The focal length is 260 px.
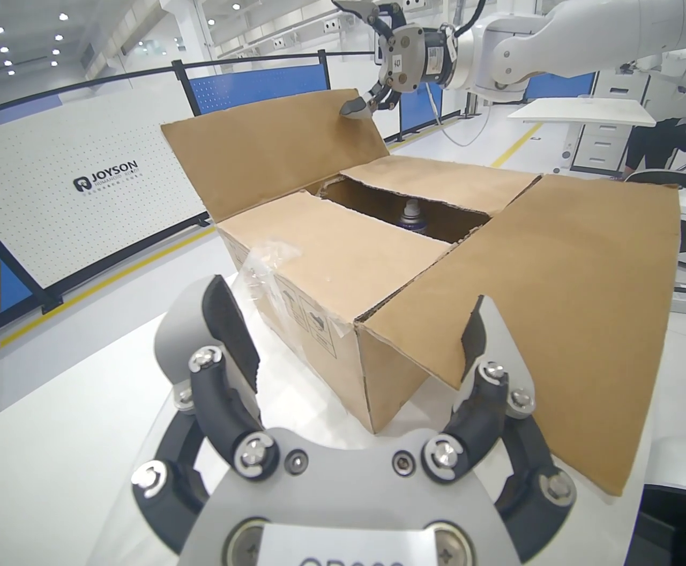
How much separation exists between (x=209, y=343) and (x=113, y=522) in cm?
29.4

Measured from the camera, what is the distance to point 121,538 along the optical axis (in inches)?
7.72

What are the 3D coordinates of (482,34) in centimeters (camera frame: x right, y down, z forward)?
(16.3, -30.7, 29.1)

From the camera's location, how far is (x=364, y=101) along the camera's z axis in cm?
34.8

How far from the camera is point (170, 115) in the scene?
169.9cm

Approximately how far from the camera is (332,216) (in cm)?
25.5

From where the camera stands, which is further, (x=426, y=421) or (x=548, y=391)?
(x=426, y=421)

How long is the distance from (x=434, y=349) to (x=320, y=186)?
29.5 cm

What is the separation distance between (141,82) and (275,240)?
2.21m

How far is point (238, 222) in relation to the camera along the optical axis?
10.97 inches

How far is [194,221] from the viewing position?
2.04m

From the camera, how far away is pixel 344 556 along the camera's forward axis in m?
0.04

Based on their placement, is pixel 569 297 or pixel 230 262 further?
pixel 230 262

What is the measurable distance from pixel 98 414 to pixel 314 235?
0.35 metres

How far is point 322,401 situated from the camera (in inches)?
10.93

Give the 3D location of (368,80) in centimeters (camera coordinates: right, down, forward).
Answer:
(21.1, -232.2, 284.2)

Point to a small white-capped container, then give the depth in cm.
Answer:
(412, 210), 35.6 cm

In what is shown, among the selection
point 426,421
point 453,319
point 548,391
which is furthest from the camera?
point 426,421
